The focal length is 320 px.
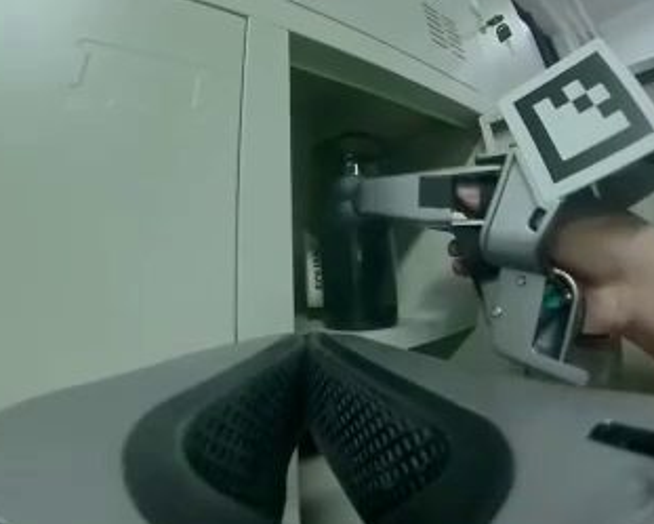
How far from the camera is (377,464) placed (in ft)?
0.285

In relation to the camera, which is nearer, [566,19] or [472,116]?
[472,116]

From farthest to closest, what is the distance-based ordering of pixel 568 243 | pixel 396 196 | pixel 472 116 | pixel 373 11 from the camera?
pixel 472 116 → pixel 373 11 → pixel 396 196 → pixel 568 243

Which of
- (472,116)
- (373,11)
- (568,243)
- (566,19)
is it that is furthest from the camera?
(566,19)

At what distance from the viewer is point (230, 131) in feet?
0.490

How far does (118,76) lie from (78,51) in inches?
0.98

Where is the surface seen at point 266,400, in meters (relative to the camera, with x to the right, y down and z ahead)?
(-0.018, 0.043, 0.096)

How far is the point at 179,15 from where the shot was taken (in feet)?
0.430

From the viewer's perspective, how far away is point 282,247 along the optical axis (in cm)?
16.5

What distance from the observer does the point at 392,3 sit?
0.245 meters

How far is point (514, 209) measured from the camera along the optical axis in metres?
0.143

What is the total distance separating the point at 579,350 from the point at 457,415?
0.466 ft

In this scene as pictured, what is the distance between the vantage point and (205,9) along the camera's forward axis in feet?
0.456

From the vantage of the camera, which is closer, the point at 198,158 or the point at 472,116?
the point at 198,158

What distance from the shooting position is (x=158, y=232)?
0.426ft

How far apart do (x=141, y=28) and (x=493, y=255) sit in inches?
8.70

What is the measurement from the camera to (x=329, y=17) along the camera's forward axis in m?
0.194

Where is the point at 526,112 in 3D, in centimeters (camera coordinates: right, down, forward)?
(10.3, -7.0, 13.4)

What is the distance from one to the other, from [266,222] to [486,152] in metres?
0.272

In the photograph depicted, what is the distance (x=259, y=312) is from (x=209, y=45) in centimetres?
14.8

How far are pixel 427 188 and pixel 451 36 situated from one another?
270 millimetres

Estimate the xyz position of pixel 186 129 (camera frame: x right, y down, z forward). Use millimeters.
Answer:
(-69, -62, 136)
